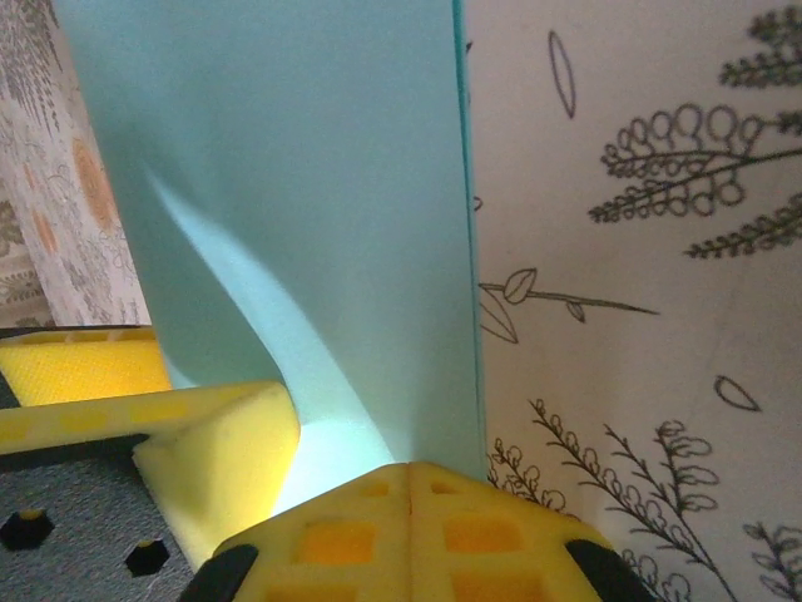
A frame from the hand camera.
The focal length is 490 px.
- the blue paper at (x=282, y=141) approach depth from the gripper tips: 1.9 centimeters
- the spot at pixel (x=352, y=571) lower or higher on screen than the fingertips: lower
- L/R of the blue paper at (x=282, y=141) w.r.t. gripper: left
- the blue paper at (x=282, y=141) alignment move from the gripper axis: left: 2.2 centimeters and up: 6.1 centimeters
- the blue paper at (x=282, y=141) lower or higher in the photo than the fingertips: higher
